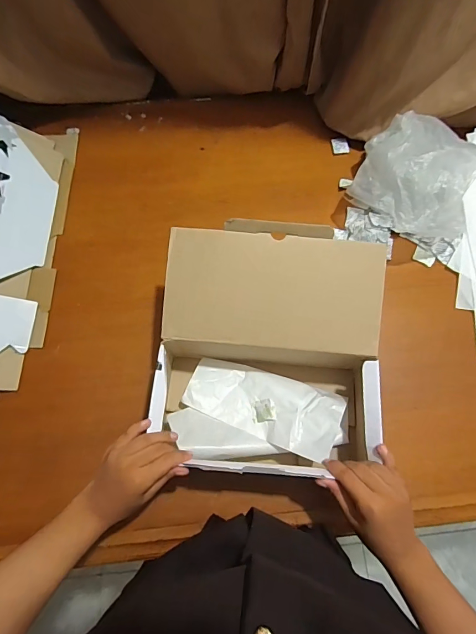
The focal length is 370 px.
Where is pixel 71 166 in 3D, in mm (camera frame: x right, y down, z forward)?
(-297, -269, 664)

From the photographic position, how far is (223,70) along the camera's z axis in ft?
2.076

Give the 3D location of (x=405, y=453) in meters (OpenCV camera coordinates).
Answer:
(0.255, 0.208, 0.566)

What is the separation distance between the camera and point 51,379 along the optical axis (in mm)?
554

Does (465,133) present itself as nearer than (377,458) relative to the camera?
No

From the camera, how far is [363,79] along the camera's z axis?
0.576m

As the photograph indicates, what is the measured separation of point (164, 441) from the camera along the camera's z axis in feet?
1.448

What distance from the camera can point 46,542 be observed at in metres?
0.370

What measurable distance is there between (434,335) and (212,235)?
39.1cm

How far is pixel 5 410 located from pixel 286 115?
703 mm

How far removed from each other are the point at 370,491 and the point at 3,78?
785 mm

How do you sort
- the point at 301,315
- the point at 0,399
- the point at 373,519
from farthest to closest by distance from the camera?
the point at 0,399 → the point at 301,315 → the point at 373,519

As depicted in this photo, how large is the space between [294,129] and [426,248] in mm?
329

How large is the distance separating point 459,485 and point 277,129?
0.664 metres

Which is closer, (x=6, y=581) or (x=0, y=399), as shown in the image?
(x=6, y=581)

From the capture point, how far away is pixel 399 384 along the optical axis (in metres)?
0.596

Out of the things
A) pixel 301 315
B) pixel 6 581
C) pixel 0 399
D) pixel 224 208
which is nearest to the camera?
pixel 6 581

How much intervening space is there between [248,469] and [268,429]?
0.080 m

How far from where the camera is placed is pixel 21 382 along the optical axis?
1.818ft

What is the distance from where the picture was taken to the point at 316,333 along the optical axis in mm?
489

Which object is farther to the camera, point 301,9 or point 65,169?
point 65,169

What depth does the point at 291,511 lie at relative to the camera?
0.502 m

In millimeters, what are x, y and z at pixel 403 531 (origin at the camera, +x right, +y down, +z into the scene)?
(174, 225, 390)
